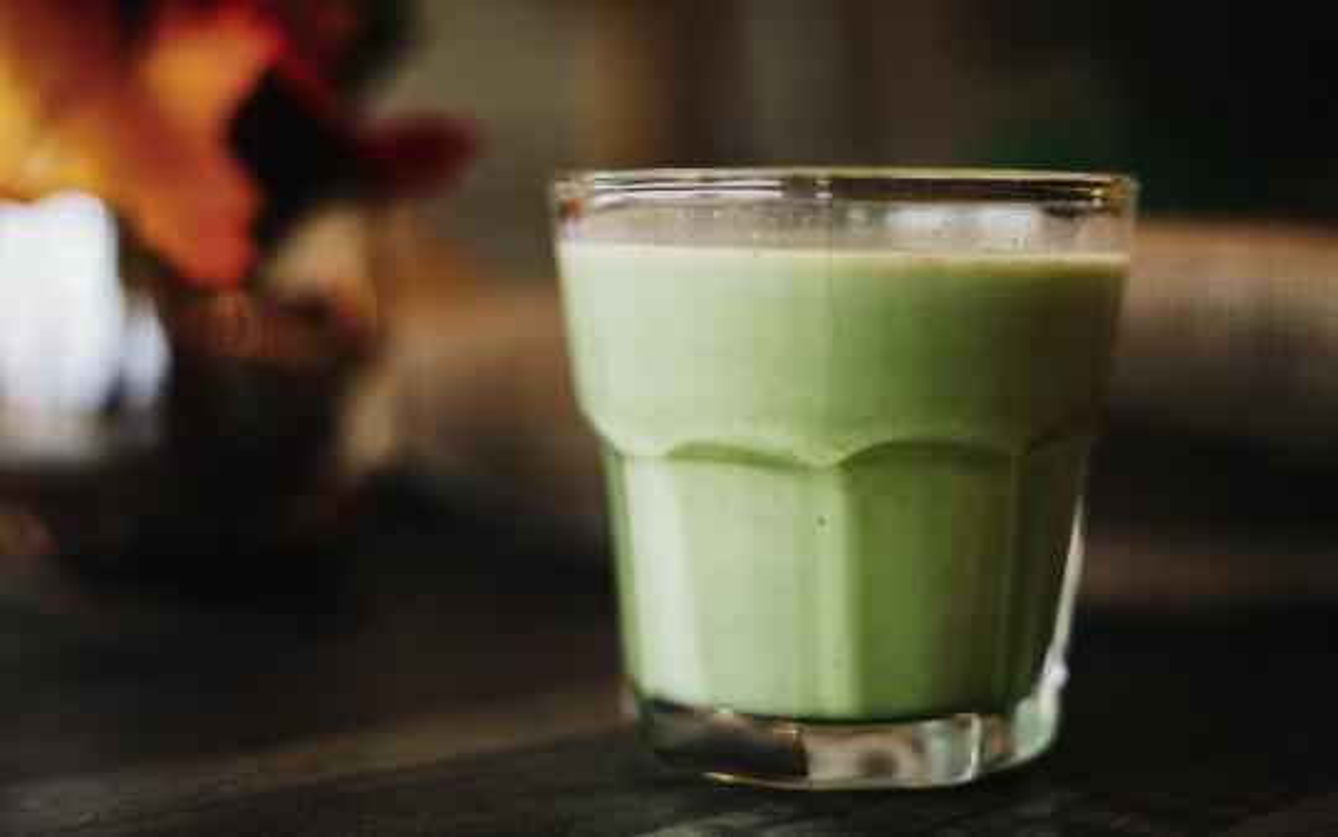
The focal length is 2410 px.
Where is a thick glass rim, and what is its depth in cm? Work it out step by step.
Location: (853, 186)
Opposite edges: (551, 182), (1136, 186)
Apparent size = sqrt((1136 - 551)^2 + (186 - 182)^2) = 585 px
True size: about 8.4 cm
Depth = focal length * true size / apparent size = 2410 * 8.4 / 585 = 34.6 cm
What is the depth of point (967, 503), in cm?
35.9
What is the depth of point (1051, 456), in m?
0.370
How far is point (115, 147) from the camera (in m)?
0.416
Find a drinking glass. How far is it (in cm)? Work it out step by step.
Location: (843, 451)
Opposite edges: (833, 169), (858, 783)
Apparent size = sqrt((858 - 833)^2 + (783 - 169)^2) = 615 px
True size: about 9.2 cm
Depth = focal length * true size / apparent size = 2410 * 9.2 / 615 = 36.1 cm
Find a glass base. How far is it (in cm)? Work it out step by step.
Location: (851, 746)
Opposite edges: (652, 746), (1054, 736)
Apparent size = sqrt((1054 - 652)^2 + (746 - 736)^2) = 402 px
True size: about 6.0 cm
Depth = focal length * true size / apparent size = 2410 * 6.0 / 402 = 36.0 cm
